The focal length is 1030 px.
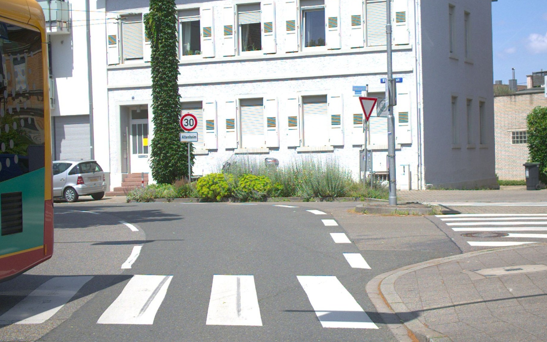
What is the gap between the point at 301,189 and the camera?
103 ft

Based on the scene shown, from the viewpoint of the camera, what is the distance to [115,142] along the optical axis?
41.5 meters

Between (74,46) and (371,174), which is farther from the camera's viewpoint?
(74,46)

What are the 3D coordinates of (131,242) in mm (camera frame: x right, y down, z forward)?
(-2315, 1158, 16737)

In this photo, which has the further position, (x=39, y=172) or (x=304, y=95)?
(x=304, y=95)

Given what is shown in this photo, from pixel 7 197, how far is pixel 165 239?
761 cm

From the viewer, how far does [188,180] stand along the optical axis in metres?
33.3

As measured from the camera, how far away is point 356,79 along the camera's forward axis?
37610 millimetres

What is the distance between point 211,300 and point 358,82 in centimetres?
2782

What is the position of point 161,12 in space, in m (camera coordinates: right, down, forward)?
(-3.77, -5.29, 34.58)

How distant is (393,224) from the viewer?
19.1 meters

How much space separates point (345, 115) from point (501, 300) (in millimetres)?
27878

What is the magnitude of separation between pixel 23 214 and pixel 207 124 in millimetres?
23714

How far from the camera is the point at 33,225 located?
10.2 meters

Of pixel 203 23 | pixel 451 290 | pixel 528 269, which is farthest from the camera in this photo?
pixel 203 23

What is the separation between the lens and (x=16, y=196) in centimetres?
988

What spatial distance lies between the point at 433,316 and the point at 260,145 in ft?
97.1

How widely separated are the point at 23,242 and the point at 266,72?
96.6 feet

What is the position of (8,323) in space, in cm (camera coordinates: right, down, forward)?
(-237, 136, 919)

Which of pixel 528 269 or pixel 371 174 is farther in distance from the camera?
pixel 371 174

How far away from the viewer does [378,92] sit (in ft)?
123

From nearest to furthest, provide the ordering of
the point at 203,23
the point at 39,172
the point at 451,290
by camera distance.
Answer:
the point at 39,172
the point at 451,290
the point at 203,23

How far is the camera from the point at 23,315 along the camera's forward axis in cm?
970
